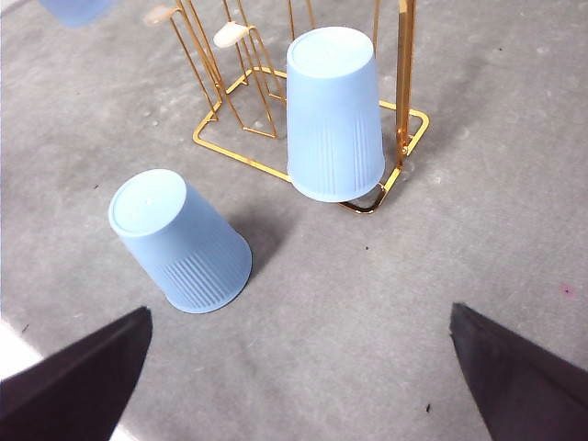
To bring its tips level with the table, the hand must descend 19.6 cm.
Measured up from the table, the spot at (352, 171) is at 7.0 cm.
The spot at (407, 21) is 14.2 cm above the table.
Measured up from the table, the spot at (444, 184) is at 0.0 cm.
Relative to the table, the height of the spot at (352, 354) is 0.0 cm.
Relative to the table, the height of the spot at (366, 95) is 12.2 cm.
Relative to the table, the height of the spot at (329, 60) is 14.4 cm.
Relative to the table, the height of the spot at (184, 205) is 10.8 cm.
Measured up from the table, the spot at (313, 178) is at 6.6 cm.
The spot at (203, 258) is 6.5 cm above the table.
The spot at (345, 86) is 13.6 cm above the table.
